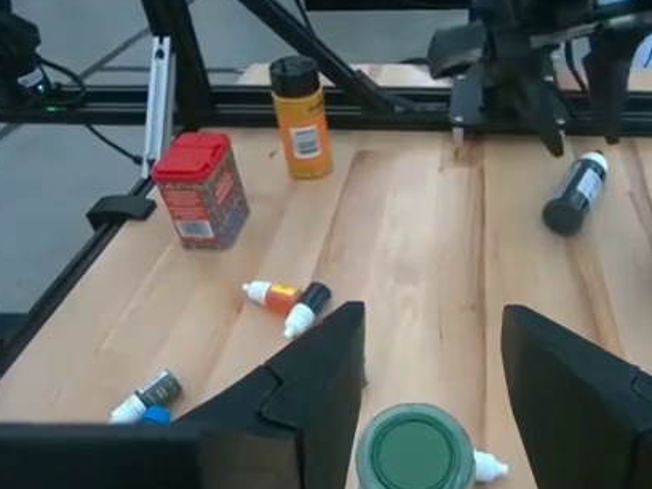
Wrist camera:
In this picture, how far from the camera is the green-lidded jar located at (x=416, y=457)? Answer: Estimated at 0.193 m.
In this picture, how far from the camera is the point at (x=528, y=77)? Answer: Estimated at 0.329 m.
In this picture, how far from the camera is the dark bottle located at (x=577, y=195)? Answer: Estimated at 0.415 m.
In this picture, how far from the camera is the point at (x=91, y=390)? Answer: Estimated at 0.375 m.
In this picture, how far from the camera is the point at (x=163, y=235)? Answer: Estimated at 0.493 m.
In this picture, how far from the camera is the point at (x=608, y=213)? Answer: Estimated at 0.435 m.
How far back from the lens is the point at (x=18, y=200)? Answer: 2.219 m, roughly.
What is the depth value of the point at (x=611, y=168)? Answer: It's roughly 0.482 m from the lens.
